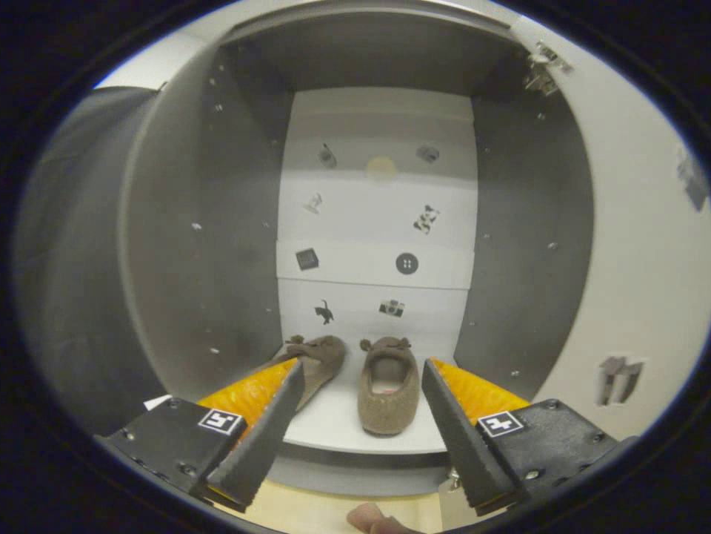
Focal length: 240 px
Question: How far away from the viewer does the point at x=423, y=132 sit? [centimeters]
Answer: The camera is 36.2 centimeters from the point at x=423, y=132.

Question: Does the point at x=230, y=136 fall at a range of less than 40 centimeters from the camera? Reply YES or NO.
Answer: YES

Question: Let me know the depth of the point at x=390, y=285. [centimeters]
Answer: The camera is 40.2 centimeters from the point at x=390, y=285.

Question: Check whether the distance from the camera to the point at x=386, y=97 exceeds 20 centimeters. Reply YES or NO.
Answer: YES

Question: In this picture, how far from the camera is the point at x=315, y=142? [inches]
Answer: Somewhere near 15.1 inches.

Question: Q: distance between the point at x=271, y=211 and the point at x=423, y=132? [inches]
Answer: Approximately 12.3 inches.

